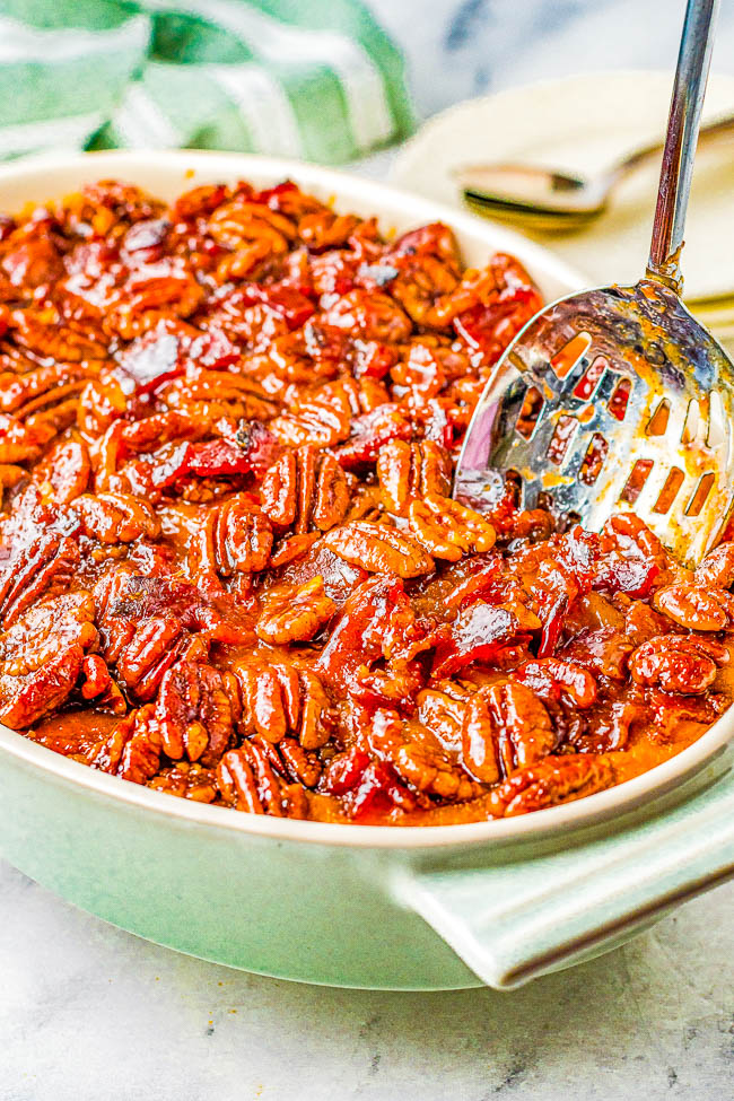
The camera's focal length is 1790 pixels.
- the depth at the shiny glazed nut at x=552, y=783? Report lengths in centimetres. A rough figure will do.
= 45
